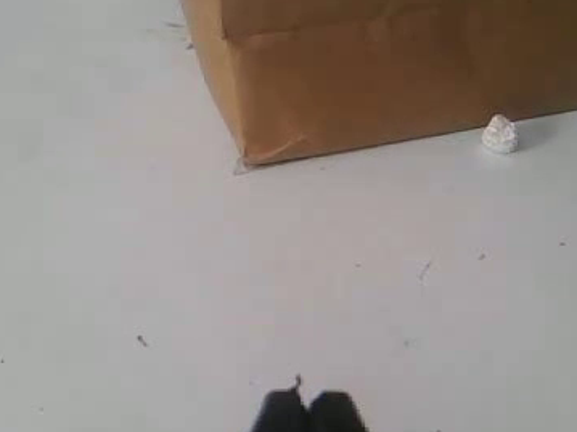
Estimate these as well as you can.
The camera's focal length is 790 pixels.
<question>I'd like the distance from the camera to the bag near 415,16.
A: 523 mm
B: 362 mm</question>
<answer>B</answer>
<question>I'd like the distance from the camera to the spot at pixel 182,321.
A: 201 mm
B: 332 mm
C: 122 mm</question>
<answer>B</answer>
<question>I'd like the distance from the camera to the spot at pixel 251,108.
A: 380 mm
B: 544 mm
C: 779 mm</question>
<answer>A</answer>
